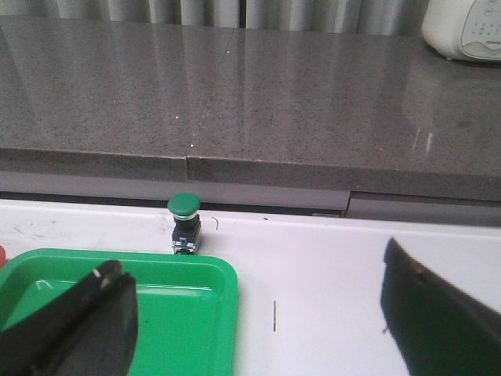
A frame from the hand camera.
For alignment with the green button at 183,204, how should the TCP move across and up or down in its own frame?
8.2cm to the left / 11.7cm down
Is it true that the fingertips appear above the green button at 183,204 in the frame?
no
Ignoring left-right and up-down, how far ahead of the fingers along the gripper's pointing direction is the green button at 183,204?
31.9cm
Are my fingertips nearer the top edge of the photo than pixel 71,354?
yes
